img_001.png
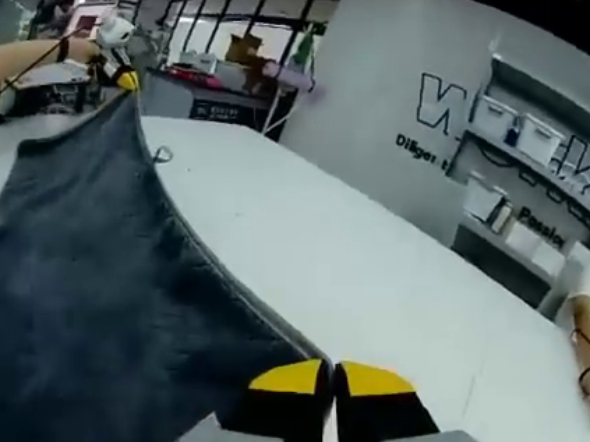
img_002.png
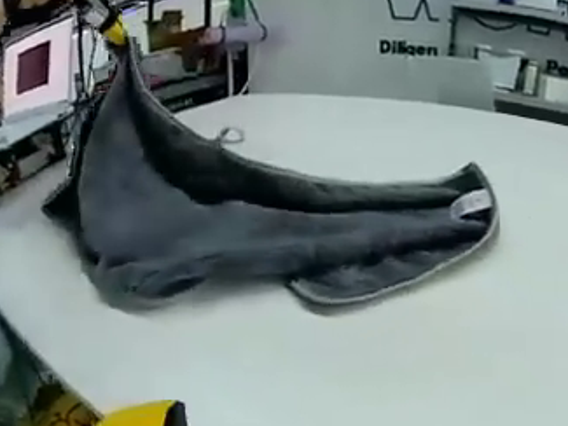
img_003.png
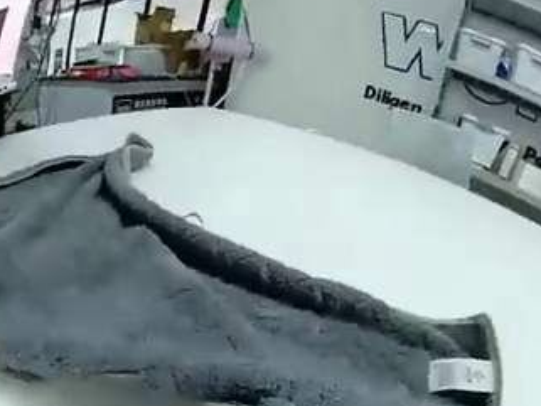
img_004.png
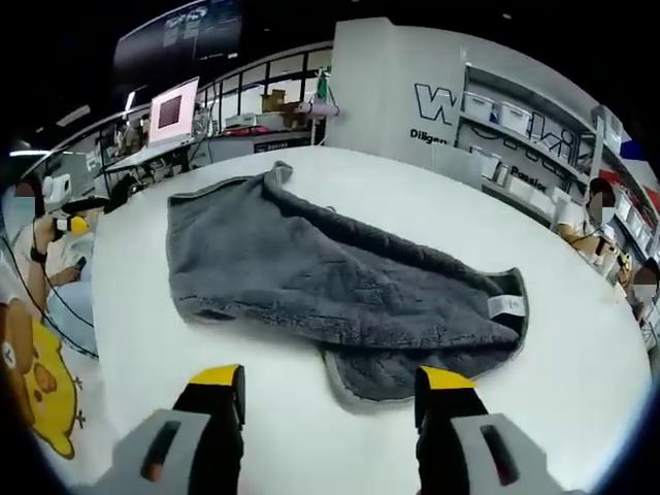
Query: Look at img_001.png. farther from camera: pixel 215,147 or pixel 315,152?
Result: pixel 315,152
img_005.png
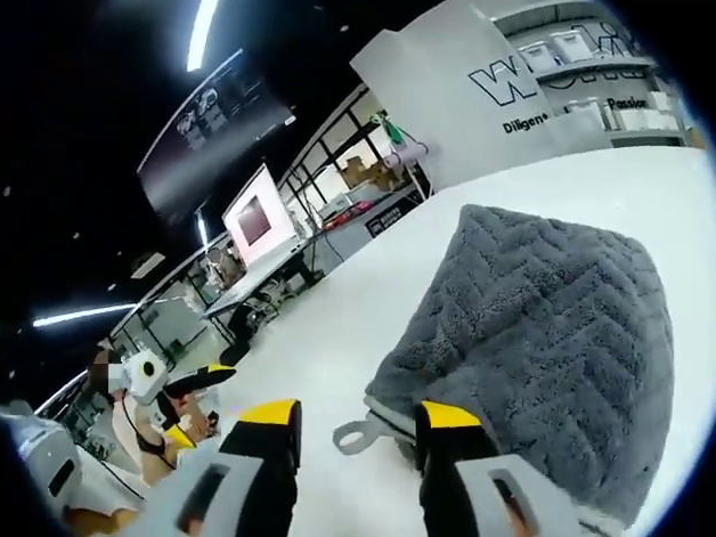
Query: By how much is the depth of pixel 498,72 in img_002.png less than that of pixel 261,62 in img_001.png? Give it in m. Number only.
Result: 0.79
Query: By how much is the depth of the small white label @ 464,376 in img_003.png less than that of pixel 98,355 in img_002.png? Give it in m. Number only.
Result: 0.05
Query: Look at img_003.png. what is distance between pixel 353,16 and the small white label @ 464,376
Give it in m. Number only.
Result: 2.89
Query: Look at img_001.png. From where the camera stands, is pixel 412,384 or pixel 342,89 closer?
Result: pixel 412,384
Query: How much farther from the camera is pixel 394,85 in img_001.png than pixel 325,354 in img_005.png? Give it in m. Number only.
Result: 2.12
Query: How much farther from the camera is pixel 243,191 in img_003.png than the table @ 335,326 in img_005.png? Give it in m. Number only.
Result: 0.15
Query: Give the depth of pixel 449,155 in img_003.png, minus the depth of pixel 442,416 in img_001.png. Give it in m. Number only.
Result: 1.18
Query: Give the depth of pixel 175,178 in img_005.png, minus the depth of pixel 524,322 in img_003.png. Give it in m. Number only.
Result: 0.24
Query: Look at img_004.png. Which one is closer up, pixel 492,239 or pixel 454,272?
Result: pixel 454,272
